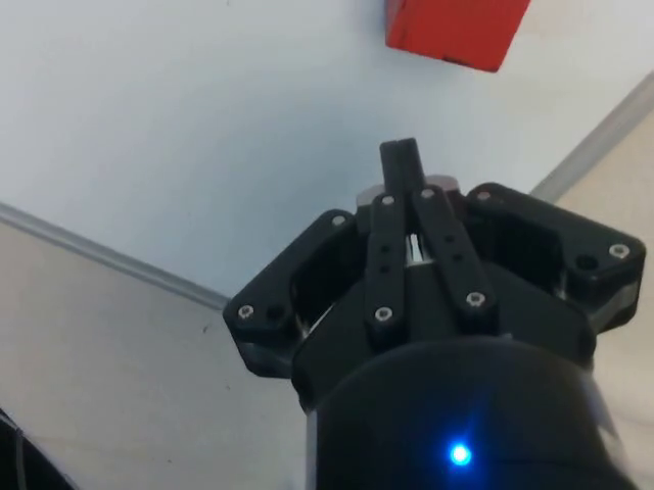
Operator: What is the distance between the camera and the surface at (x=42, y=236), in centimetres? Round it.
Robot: Depth: 42 cm.
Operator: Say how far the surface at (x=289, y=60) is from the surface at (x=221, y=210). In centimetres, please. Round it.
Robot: Estimated: 11 cm.
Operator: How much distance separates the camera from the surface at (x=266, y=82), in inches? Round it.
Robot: It's 13 in away.
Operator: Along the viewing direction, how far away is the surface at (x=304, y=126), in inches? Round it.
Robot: I'd estimate 14 in.
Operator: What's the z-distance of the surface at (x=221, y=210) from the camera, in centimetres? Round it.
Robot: Estimated at 40 cm.
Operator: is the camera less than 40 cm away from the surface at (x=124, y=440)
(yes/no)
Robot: no
